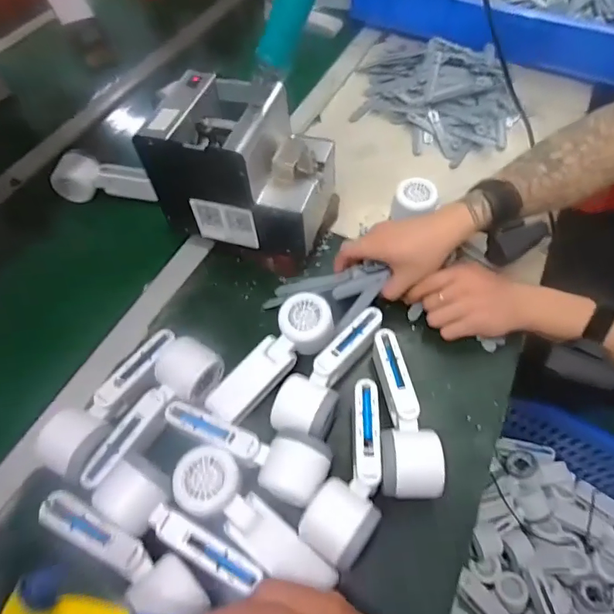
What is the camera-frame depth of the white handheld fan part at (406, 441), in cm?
44.3
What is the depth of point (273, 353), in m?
0.464
